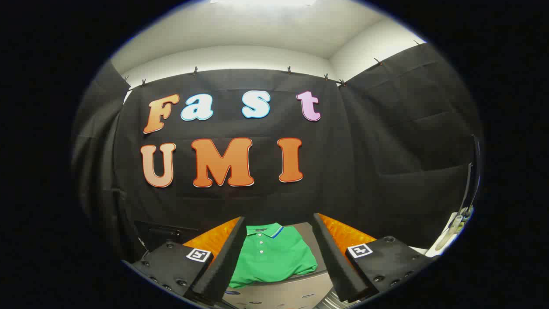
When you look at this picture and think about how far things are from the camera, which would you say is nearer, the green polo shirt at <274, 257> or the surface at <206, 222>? The green polo shirt at <274, 257>
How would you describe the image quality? Strong fisheye distortion with dark corners
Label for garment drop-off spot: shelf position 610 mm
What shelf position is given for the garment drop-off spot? The garment drop-off spot is at shelf position 610 mm.
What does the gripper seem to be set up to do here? It seems to be getting ready to handle or fold a piece of clothing.
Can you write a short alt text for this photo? A fisheye view past two gripper fingers shows a green shirt in front of a black curtain with large letters on it.
